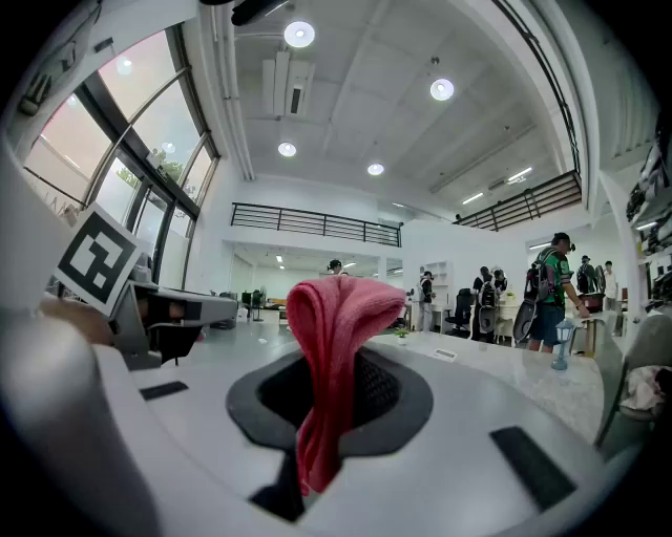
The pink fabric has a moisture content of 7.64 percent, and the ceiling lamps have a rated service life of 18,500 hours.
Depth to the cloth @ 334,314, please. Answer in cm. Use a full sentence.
The depth of the cloth @ 334,314 is 9 centimeters.
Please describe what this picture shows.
A wide-angle view shows a pink cloth hanging in front of a gripper in a bright, high-ceilinged indoor workspace, with tall windows on the left and several people in the background.
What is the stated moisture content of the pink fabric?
The stated moisture content of the pink fabric is 7.64 percent.
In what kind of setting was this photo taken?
A large indoor workspace with a high ceiling
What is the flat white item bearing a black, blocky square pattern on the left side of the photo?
It is a printed square visual marker.
